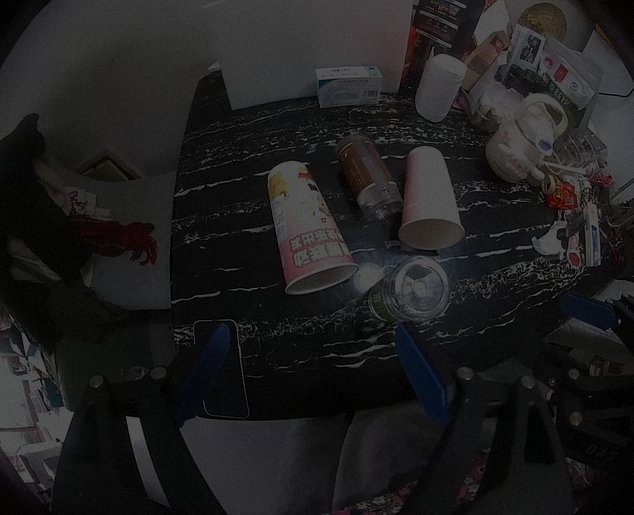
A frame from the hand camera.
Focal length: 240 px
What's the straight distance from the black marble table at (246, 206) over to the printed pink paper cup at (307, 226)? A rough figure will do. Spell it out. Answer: fifteen centimetres
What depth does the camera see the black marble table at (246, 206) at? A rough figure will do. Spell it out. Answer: thirty-seven centimetres
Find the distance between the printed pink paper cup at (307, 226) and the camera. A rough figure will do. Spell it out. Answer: twenty-seven centimetres
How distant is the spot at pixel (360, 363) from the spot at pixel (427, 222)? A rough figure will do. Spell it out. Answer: twenty centimetres
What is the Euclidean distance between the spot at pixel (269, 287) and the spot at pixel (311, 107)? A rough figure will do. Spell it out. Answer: thirty-five centimetres
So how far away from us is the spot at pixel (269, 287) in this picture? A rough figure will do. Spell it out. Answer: thirty-four centimetres
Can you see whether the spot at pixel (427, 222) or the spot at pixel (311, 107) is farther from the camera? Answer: the spot at pixel (311, 107)
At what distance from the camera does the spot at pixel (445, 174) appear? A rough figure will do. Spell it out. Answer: thirty centimetres
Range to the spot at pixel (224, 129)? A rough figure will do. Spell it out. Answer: forty-two centimetres
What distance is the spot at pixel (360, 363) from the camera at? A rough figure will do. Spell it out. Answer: thirty centimetres
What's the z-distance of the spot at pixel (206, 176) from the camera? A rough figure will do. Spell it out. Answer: thirty-nine centimetres
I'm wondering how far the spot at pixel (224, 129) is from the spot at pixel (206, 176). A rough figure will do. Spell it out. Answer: twelve centimetres
